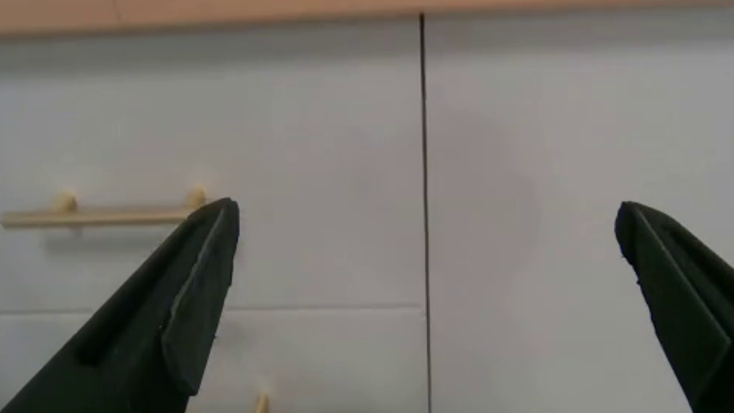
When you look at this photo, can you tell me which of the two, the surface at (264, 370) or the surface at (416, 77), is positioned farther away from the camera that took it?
The surface at (264, 370).

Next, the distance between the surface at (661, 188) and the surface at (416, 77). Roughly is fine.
179 millimeters.

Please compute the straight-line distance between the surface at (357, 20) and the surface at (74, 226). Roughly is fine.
227 millimeters.

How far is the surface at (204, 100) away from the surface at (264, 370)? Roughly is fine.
260 millimeters.

